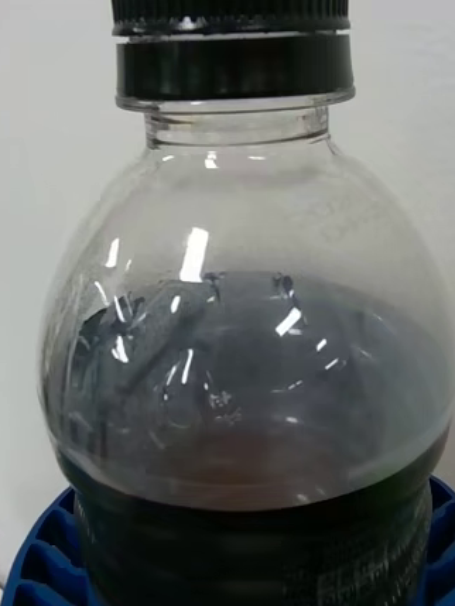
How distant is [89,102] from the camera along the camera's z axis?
0.230 metres

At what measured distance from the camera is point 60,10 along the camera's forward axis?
0.217 m

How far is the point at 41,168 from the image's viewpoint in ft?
0.849

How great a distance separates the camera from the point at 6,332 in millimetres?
338

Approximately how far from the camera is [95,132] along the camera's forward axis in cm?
23.5

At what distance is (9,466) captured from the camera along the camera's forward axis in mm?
420

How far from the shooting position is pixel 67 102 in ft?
0.768

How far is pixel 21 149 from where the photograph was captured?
26.0 centimetres
